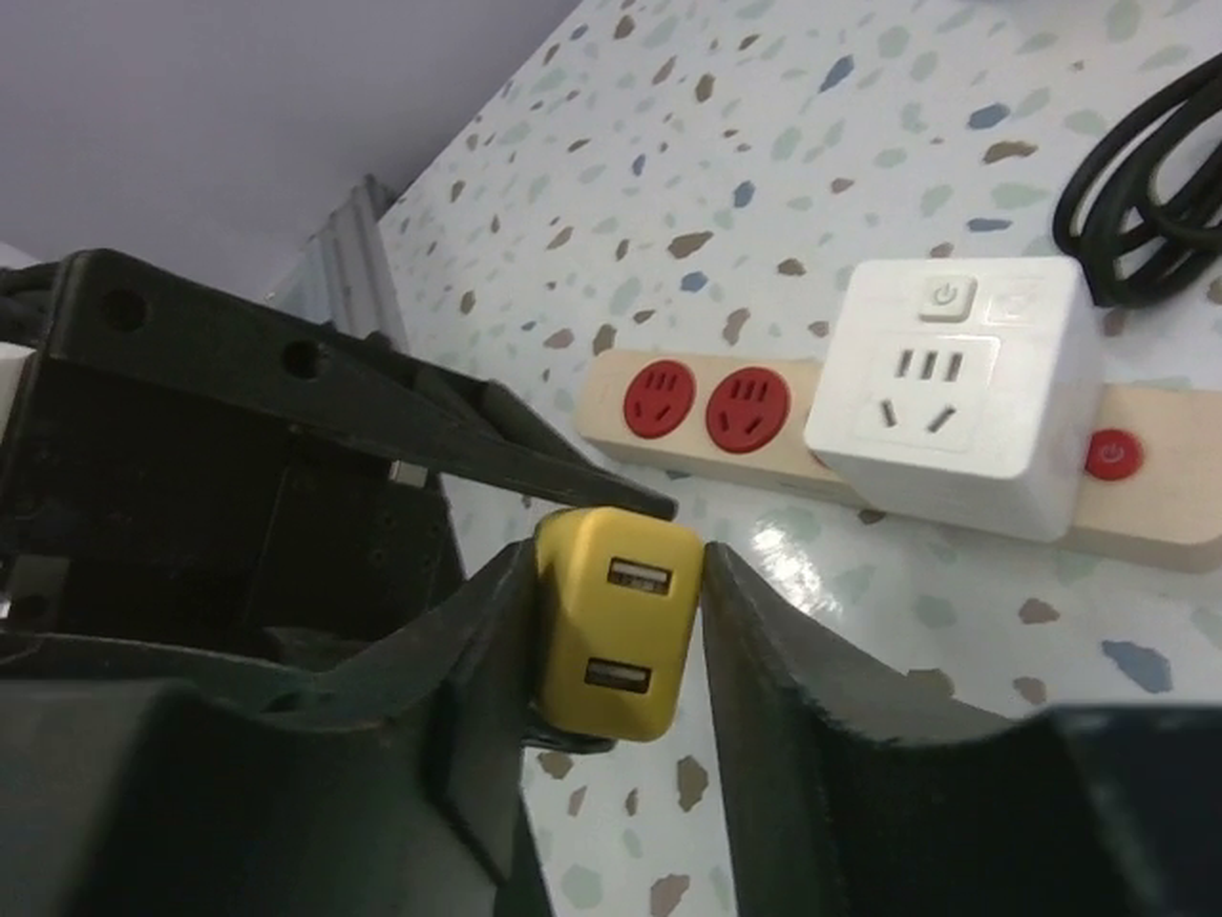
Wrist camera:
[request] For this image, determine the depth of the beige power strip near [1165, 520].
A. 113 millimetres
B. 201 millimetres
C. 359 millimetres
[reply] B.
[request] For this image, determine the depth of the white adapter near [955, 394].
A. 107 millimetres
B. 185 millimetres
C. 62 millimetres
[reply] B.
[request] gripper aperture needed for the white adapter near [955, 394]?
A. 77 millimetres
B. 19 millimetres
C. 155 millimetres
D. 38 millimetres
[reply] A.
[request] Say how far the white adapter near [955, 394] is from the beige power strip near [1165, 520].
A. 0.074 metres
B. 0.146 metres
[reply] A.
